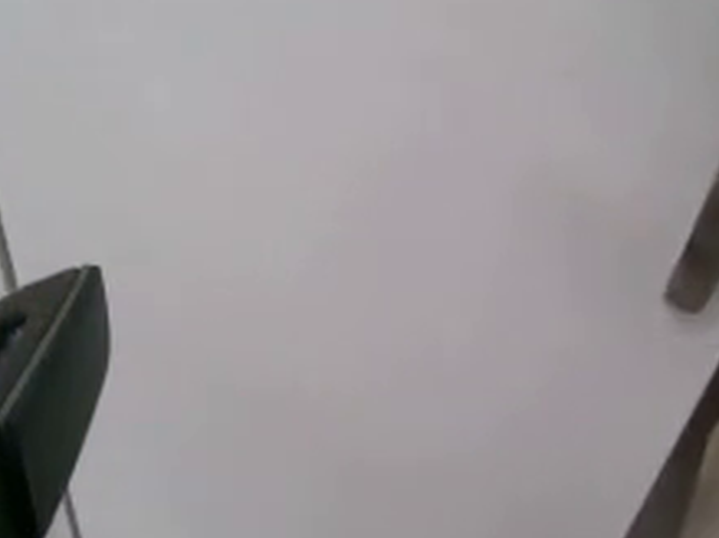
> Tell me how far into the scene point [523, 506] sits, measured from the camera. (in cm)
41.3 cm
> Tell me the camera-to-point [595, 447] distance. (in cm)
37.4 cm
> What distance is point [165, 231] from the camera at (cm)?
38.2 cm
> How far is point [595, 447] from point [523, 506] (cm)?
5.3 cm
